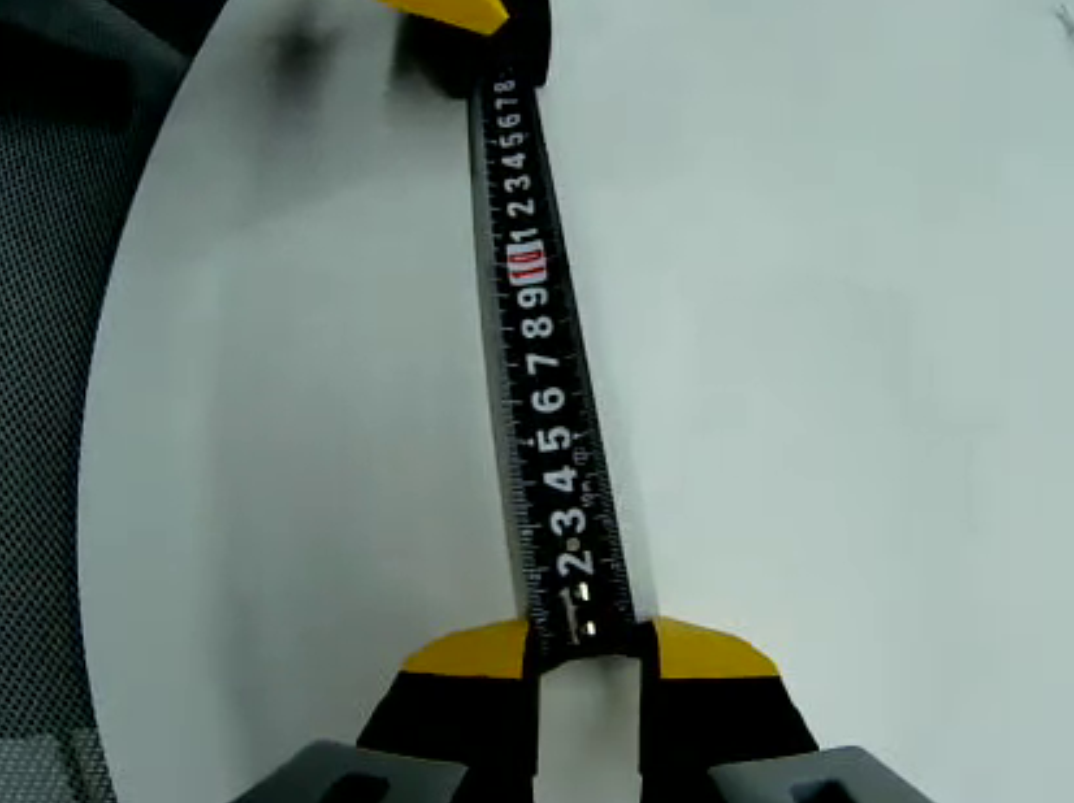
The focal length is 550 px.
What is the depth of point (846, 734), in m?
0.109
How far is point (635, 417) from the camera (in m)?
0.144
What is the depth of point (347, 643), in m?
0.122
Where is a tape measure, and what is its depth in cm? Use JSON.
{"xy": [560, 492], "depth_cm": 11.8}
